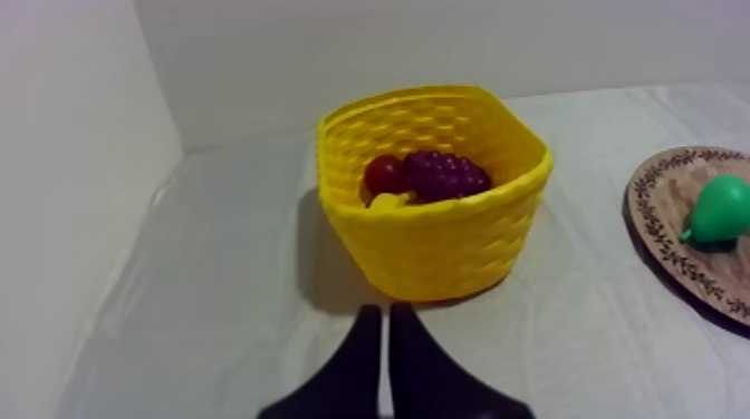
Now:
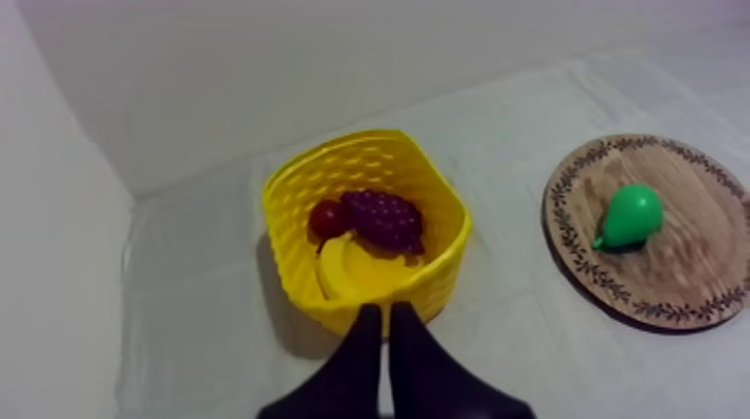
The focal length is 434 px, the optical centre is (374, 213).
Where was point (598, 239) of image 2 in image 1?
[686, 231]
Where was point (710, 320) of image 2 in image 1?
out of view
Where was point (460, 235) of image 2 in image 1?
[539, 167]
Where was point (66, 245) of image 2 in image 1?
[96, 152]
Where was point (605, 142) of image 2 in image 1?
[690, 150]
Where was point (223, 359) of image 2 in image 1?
[228, 302]
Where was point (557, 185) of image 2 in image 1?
[641, 180]
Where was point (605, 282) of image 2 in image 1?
[695, 275]
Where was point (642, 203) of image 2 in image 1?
[735, 194]
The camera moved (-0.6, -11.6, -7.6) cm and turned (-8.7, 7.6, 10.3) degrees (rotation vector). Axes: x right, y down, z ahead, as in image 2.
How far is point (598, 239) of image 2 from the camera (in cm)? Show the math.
Same point in image 1: (686, 231)
Lens distortion: too large to triangulate
Estimated depth ≈ 45.2 cm
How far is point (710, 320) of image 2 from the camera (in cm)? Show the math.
Same point in image 1: out of view, so can't triangulate
Estimated depth ≈ 34.8 cm
